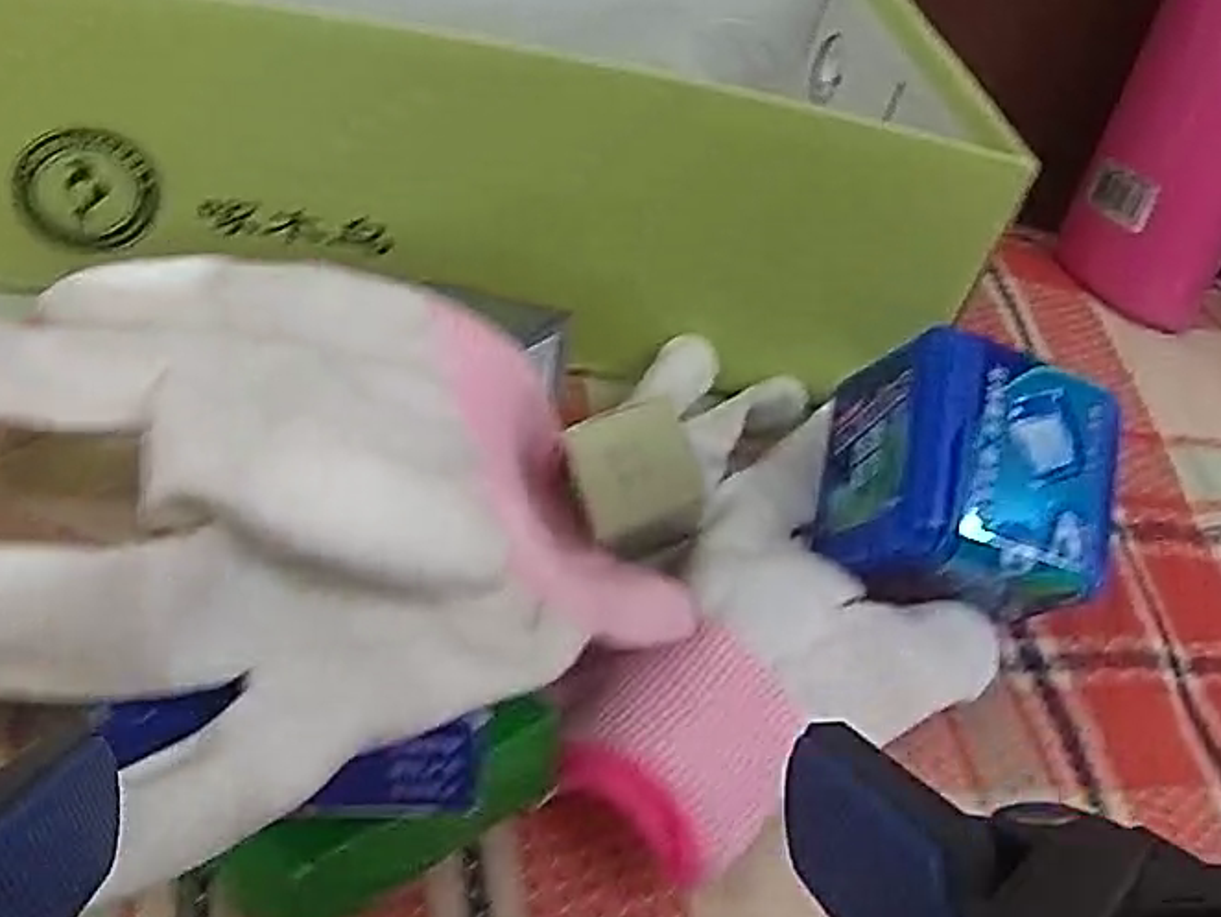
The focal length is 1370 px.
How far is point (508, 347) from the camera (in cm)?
26.7
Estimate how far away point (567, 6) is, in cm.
45.6
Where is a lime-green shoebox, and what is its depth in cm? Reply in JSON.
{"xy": [176, 15], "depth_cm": 28.7}
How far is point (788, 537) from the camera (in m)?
0.316
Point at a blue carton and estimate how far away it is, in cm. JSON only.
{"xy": [965, 482], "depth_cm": 28.7}
